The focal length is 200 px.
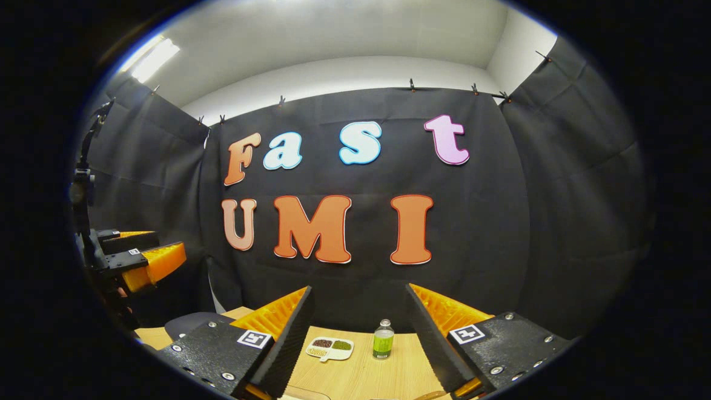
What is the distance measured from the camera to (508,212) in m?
0.632

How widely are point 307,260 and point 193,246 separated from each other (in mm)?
714

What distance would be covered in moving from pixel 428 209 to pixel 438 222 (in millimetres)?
71

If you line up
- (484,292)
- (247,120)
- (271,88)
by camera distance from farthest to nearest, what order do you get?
1. (271,88)
2. (247,120)
3. (484,292)

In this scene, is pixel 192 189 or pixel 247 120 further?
pixel 247 120

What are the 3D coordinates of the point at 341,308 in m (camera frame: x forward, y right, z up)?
(0.711, -0.061, -0.534)

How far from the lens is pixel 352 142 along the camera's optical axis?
819mm

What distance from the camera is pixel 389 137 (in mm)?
796

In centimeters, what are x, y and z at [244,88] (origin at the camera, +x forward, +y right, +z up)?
(127.7, -101.9, 117.2)

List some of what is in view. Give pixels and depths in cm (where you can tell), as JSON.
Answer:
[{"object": "rice cooker", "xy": [185, 325]}, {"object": "wooden spoon", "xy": [419, 399]}, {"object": "green bottle", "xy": [383, 339], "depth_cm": 42.0}, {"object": "wooden table", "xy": [360, 373]}]

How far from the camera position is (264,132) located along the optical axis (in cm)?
91.1

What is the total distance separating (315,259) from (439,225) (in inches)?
20.87

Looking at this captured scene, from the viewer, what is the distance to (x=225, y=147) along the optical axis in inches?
36.91

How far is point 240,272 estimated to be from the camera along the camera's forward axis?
0.832 metres

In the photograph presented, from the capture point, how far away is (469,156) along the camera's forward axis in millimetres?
719

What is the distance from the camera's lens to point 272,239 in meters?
0.813

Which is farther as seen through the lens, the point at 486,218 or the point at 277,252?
the point at 277,252

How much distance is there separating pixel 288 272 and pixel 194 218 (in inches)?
25.46
